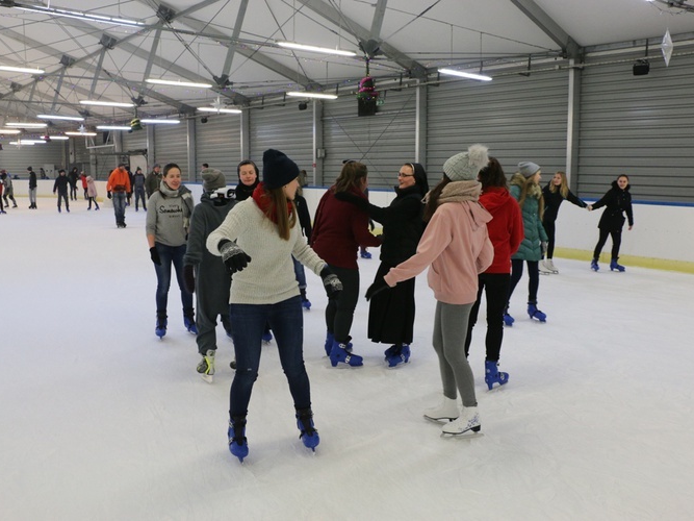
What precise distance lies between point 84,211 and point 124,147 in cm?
1049

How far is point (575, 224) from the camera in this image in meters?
9.33

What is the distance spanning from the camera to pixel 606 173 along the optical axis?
38.3 feet

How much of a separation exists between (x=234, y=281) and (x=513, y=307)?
12.9ft

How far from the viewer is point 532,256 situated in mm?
4837

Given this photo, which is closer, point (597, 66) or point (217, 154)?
point (597, 66)

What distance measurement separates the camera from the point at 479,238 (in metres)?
2.86

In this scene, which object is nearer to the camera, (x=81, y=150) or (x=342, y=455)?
(x=342, y=455)

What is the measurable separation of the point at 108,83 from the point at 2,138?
12.2 metres

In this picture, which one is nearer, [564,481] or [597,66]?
[564,481]

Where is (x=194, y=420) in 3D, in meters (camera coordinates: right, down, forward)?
(-0.79, 0.82, 3.13)

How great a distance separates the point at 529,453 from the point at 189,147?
22154mm

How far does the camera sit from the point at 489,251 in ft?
9.64

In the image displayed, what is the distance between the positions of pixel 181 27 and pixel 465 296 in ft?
47.9

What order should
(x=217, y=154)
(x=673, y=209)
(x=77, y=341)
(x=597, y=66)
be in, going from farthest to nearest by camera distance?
(x=217, y=154), (x=597, y=66), (x=673, y=209), (x=77, y=341)

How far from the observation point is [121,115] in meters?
27.7

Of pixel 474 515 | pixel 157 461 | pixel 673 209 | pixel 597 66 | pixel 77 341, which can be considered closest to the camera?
pixel 474 515

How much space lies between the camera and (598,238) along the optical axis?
8907 mm

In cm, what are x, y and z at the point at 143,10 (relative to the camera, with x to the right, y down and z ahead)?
(-496, -607, 1485)

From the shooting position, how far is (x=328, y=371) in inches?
155

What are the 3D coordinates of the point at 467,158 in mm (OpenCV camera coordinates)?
(568, -477, 2829)

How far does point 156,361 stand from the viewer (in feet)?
13.6

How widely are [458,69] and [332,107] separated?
4645 mm
